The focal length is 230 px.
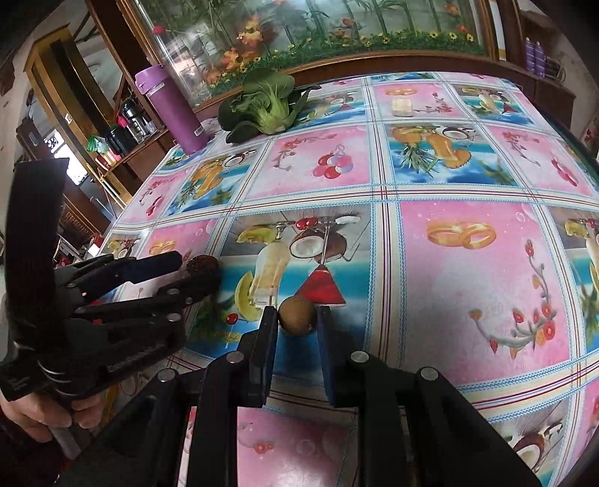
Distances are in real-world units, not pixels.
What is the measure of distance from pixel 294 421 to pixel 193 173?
0.358 meters

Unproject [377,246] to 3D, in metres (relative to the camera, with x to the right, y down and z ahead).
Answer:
(0.052, -0.005, 0.143)

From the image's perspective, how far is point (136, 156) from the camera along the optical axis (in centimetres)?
118.1

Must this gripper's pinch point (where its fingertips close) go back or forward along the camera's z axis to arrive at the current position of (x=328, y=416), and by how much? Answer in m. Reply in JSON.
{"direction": "back", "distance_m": 0.035}

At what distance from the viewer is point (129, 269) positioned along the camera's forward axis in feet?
0.481

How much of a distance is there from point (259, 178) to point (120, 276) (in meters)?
0.172

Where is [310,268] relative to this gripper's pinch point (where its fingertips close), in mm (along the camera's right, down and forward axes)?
(8, -27, 22)

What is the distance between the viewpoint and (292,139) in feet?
0.901

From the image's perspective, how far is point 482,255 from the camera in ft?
0.367

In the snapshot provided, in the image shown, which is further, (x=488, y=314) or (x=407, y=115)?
(x=407, y=115)

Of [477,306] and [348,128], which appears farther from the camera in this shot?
[348,128]

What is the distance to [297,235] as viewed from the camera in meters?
0.172

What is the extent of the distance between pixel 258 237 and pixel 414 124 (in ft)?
0.733

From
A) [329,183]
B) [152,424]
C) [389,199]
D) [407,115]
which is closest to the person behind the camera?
[152,424]

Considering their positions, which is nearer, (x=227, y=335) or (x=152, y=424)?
(x=152, y=424)

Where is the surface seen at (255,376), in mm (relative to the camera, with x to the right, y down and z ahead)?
(-14, 43, 71)

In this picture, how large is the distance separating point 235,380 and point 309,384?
0.053m

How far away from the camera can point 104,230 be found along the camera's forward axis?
8.416ft

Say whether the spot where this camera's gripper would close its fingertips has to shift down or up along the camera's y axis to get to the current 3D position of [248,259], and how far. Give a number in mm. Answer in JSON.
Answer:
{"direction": "up", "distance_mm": 31}

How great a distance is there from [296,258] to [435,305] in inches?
3.77

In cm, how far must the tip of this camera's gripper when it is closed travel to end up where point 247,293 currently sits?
4.5

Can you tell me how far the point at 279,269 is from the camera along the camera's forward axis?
0.160 m

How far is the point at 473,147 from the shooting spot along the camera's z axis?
167 millimetres

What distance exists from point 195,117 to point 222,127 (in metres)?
0.150

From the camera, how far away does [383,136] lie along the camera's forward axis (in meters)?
0.218

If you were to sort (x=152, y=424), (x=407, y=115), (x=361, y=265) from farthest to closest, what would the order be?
(x=407, y=115) > (x=361, y=265) > (x=152, y=424)

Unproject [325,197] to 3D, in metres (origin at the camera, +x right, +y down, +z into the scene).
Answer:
(0.023, -0.046, 0.186)
